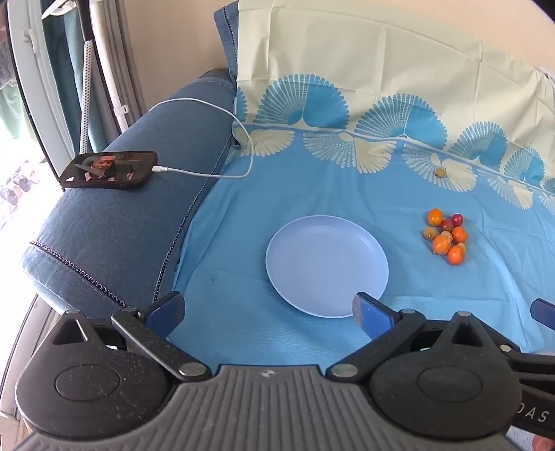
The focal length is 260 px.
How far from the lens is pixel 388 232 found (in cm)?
45.6

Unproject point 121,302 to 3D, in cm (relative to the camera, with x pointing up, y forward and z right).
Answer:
(-8.2, 25.9, -17.4)

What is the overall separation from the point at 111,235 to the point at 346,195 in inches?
17.16

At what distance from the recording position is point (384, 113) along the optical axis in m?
0.60

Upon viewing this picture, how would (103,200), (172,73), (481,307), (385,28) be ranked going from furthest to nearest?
1. (172,73)
2. (385,28)
3. (481,307)
4. (103,200)

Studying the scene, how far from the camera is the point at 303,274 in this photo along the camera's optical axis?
1.286ft

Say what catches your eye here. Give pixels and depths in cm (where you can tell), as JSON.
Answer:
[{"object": "black phone", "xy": [109, 170], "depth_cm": 31.0}, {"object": "white cable", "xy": [213, 104]}]

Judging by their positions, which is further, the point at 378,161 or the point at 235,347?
the point at 378,161

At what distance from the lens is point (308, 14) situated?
0.48 m

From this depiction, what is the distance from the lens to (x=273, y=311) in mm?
352

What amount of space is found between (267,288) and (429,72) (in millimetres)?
692

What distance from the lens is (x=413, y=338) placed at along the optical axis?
0.250ft

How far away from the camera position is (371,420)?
0.04 metres

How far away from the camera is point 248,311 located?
35.3cm

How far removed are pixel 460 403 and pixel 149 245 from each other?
1.159 feet

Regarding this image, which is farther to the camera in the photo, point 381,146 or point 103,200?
point 381,146

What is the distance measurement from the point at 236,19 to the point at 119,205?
60.5 centimetres

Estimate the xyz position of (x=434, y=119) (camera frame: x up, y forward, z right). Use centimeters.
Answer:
(31.8, 56.9, 46.0)
